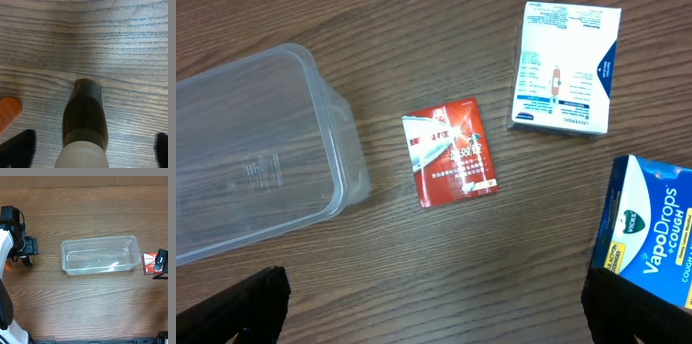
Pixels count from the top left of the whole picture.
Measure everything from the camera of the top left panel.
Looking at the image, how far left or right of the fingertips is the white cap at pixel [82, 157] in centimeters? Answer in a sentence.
I'd say 0.5 cm left.
